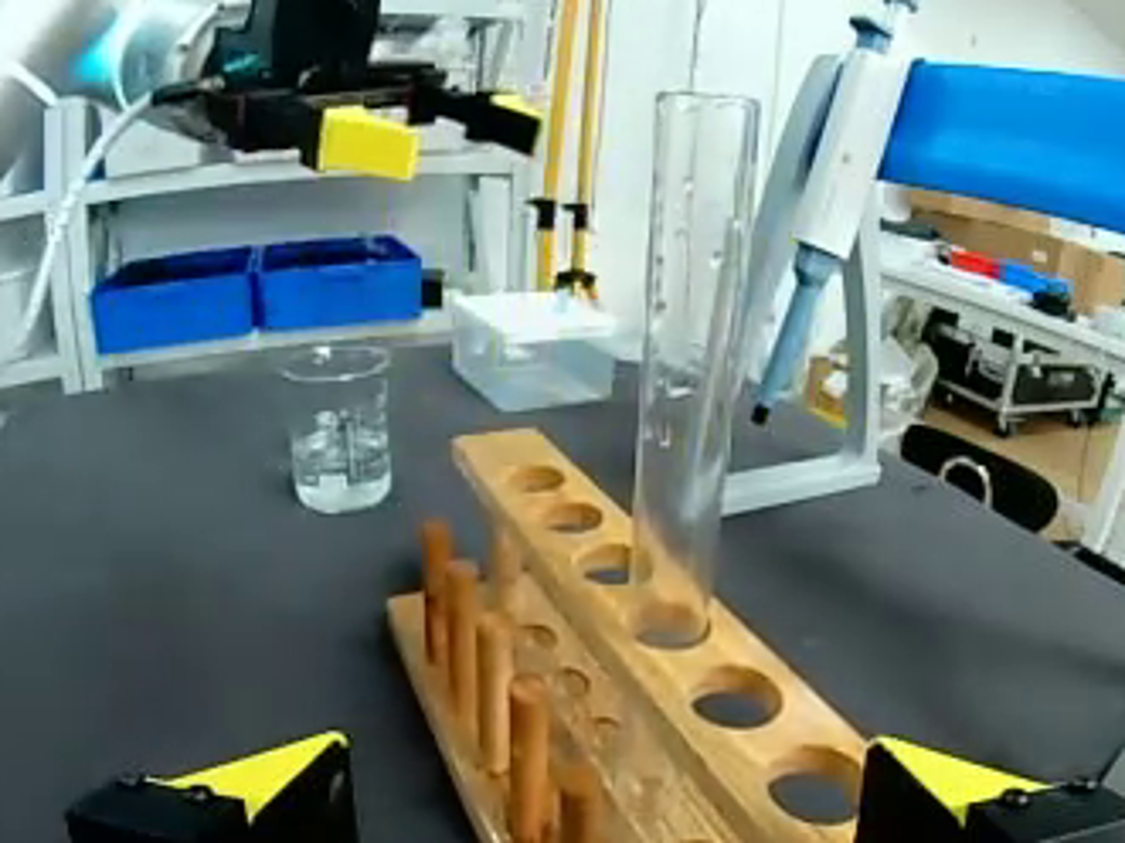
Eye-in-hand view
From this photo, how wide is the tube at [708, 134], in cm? 2.0 centimetres
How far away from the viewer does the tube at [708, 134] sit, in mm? 118 millimetres
